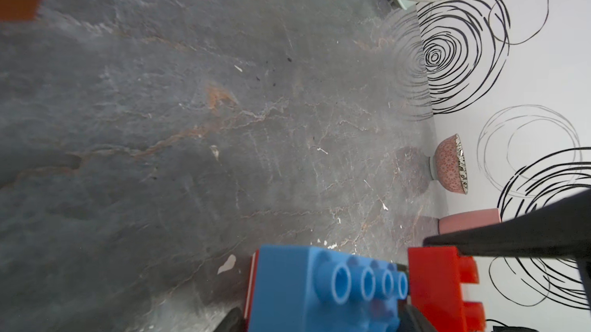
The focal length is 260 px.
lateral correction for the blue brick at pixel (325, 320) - right: 1 mm
